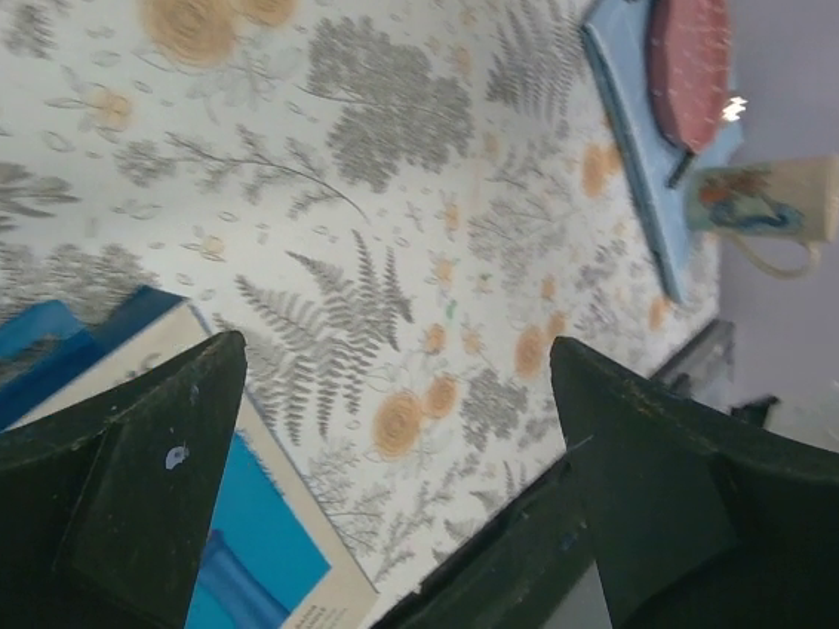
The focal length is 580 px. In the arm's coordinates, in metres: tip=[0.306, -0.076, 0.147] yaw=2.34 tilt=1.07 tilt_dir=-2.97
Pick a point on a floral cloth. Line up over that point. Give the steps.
Floral cloth: pixel (326, 128)
Going straight down, the gripper lands at: (176, 306)
Offset right in the picture ≈ 0.078 m
Offset up in the picture ≈ 0.083 m
Picture right, in the arm's axes = (cos(yaw), sin(yaw)) = (cos(2.34), sin(2.34)) = (-0.696, 0.718)
Picture up, in the arm's axes = (-sin(yaw), cos(yaw)) = (-0.718, -0.696)
Move = offset right × picture right + offset up × picture up = 0.078 × (-0.696, 0.718) + 0.083 × (-0.718, -0.696) = (-0.114, -0.002) m
Goal = tip + move = (0.306, -0.076) + (-0.114, -0.002) = (0.192, -0.078) m
Length of the move = √((-0.114)² + (-0.002)²) = 0.114 m
Lined up to begin with (within 0.02 m)? 0.114 ≥ 0.02, so no
